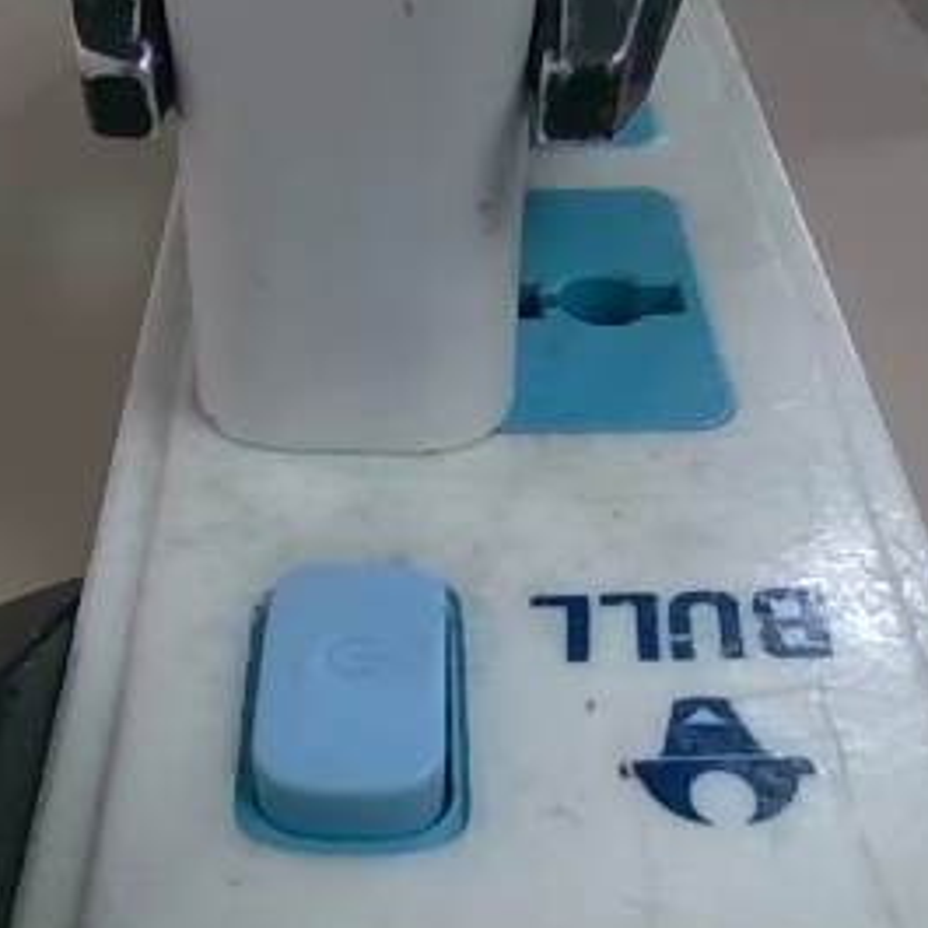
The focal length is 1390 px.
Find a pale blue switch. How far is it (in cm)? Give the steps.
Pixel: (355, 705)
Edge pixels: (246, 707), (460, 707)
Span in pixels = 460 − 246 = 214 px
Real span ≈ 1.2 cm
Distance = focal length × real span ÷ span in pixels = 1390 × 1.2 ÷ 214 = 7.8 cm
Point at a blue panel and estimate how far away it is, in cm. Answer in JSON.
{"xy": [614, 313], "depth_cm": 11.5}
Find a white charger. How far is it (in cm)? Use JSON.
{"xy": [355, 71], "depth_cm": 7.4}
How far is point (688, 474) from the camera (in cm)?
9.6
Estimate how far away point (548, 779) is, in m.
0.078
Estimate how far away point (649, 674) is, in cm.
8.3
